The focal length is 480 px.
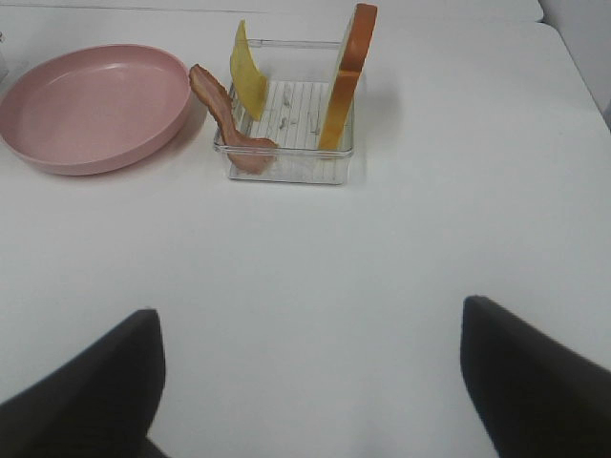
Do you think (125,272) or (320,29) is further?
(320,29)

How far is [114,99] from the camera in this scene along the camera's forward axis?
0.558 m

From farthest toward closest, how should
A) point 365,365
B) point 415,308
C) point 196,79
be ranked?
point 196,79
point 415,308
point 365,365

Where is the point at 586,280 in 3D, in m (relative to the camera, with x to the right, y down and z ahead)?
(0.235, 0.058, 0.403)

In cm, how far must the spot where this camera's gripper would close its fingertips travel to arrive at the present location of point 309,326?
26.5

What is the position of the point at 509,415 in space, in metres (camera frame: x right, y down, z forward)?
(0.041, 0.041, 0.098)

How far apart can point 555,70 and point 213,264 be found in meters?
0.482

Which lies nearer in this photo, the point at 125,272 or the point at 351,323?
the point at 351,323

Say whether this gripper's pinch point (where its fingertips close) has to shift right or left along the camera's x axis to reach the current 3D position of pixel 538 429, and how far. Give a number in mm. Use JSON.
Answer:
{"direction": "right", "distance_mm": 42}

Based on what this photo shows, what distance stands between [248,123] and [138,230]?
172 mm

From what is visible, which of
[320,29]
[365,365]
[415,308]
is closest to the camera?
[365,365]

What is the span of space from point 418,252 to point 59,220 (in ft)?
1.092

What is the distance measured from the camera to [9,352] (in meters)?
0.368

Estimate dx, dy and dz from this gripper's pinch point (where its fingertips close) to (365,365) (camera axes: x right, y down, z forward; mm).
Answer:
(44, 84, 237)

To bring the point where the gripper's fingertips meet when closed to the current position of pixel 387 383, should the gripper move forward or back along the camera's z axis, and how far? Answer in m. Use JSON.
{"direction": "forward", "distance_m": 0.229}

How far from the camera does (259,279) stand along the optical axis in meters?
0.407

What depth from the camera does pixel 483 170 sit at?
487 millimetres

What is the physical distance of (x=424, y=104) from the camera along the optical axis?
55.6cm

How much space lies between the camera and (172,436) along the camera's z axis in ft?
1.077

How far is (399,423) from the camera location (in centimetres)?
33.1

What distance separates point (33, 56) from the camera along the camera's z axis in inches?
24.69

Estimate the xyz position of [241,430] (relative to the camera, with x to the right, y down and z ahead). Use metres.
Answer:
(-0.044, 0.151, 0.330)

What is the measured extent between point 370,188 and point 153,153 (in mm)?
233

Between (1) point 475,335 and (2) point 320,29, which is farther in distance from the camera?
(2) point 320,29

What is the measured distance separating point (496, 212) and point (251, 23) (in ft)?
1.422

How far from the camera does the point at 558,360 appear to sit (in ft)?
0.284

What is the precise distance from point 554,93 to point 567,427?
1.893ft
